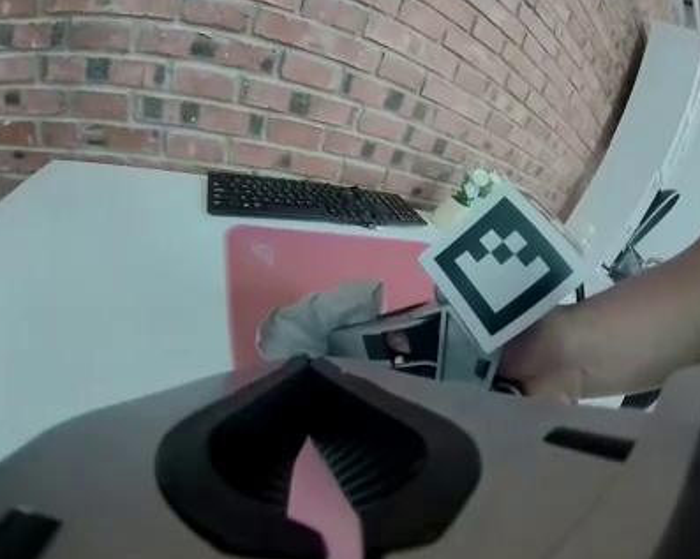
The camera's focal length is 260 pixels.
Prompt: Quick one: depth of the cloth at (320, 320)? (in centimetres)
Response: 23.4

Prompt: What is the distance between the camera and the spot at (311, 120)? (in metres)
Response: 0.440

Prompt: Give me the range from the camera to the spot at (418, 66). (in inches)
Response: 17.2

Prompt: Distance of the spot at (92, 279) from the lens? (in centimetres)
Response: 19.0

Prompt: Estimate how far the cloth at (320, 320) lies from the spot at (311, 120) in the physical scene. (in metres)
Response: 0.396

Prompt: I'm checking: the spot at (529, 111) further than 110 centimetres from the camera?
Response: Nope.

